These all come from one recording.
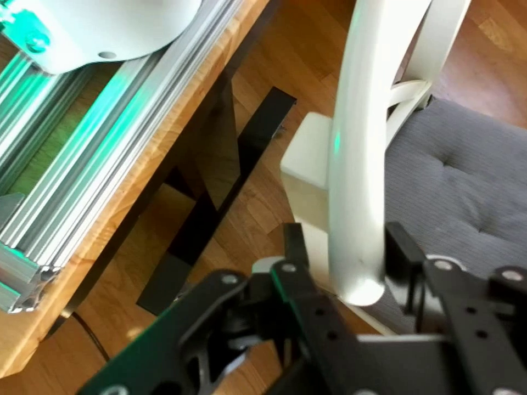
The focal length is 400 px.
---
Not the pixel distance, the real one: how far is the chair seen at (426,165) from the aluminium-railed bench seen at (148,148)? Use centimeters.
45.8 centimetres
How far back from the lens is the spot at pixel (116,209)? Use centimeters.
33.6 centimetres
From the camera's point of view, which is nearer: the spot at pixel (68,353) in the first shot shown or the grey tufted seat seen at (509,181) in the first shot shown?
The grey tufted seat seen at (509,181) in the first shot shown
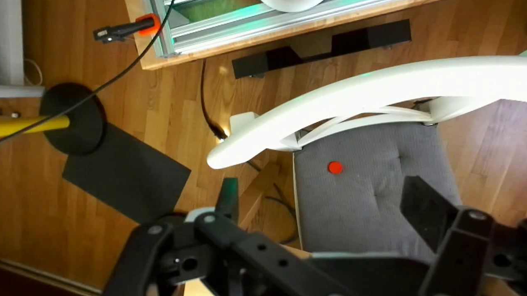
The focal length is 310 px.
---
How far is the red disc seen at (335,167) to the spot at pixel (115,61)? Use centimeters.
114.9 centimetres
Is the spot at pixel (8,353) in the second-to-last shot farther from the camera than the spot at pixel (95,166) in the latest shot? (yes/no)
No
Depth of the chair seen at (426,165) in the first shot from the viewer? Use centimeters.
63.3 centimetres
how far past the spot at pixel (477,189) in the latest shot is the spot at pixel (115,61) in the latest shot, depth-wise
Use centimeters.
20.2 centimetres
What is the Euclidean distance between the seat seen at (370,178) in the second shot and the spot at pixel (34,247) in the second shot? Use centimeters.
196.9 centimetres
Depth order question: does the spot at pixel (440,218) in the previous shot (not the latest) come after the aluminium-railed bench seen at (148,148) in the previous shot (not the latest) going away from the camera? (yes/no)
Yes
